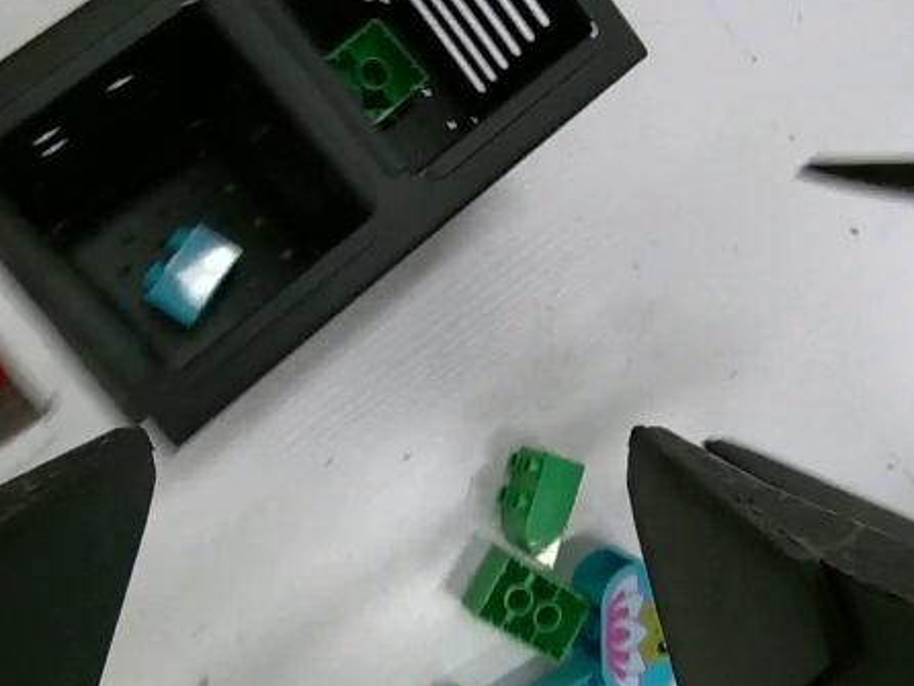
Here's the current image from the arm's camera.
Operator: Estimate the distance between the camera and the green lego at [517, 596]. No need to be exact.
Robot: 36 cm
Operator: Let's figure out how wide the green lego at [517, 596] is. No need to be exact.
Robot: 3 cm
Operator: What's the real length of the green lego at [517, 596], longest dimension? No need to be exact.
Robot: 5 cm
